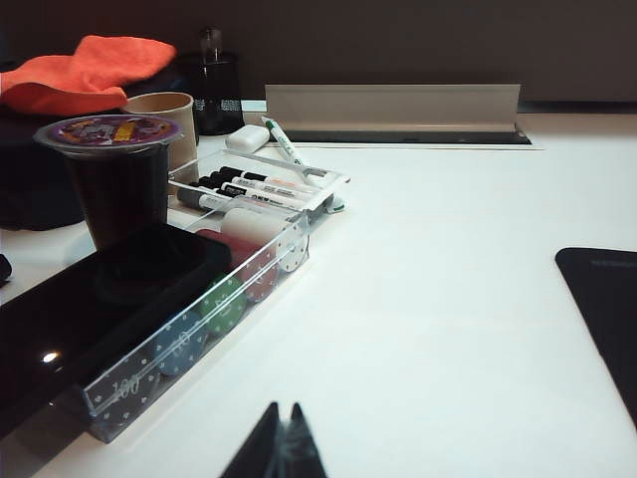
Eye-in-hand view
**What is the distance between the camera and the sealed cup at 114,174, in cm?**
29.5

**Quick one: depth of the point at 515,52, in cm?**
64.1

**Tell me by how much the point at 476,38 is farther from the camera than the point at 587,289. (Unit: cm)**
30.4

